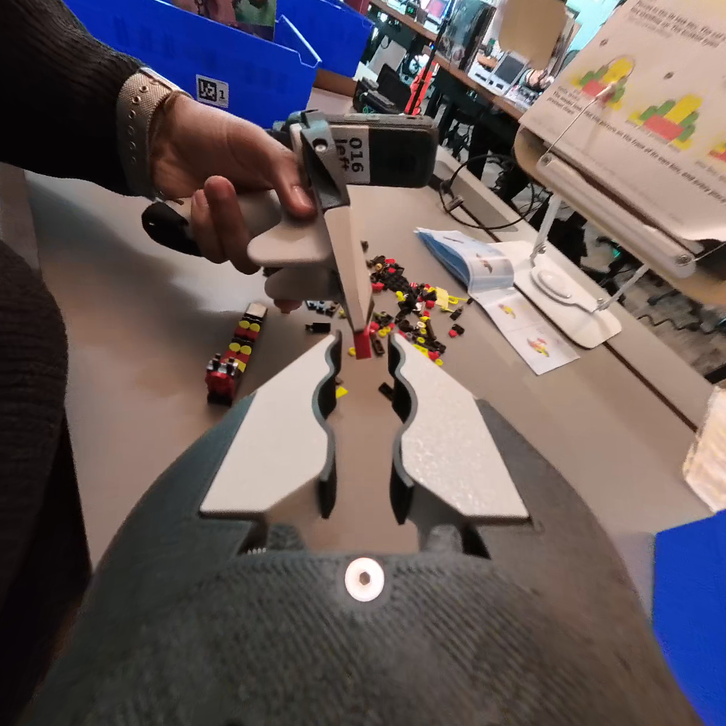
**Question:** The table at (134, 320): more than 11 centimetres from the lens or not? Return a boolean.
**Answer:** True

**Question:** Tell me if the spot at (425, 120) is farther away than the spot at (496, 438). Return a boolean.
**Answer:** True

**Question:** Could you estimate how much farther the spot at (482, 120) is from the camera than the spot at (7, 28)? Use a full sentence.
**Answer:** How much farther the spot at (482, 120) is than the spot at (7, 28) from the camera: 156.6 centimetres.

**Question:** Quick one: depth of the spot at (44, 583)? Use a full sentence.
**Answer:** Relative to the camera, the spot at (44, 583) sits at a depth of 14.3 centimetres.

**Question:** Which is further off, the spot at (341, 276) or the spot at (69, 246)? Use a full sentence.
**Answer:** In terms of distance to the camera, between the spot at (341, 276) and the spot at (69, 246) the larger belongs to the spot at (69, 246).

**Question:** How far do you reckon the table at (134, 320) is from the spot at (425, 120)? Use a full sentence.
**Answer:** Going straight from the table at (134, 320) to the spot at (425, 120) covers 25.6 centimetres.

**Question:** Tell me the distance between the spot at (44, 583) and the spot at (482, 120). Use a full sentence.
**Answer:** The distance separating the spot at (44, 583) and the spot at (482, 120) is roughly 231.7 centimetres.

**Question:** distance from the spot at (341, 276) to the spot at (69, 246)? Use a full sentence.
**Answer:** The 3D distance between the spot at (341, 276) and the spot at (69, 246) comes to 24.6 centimetres.

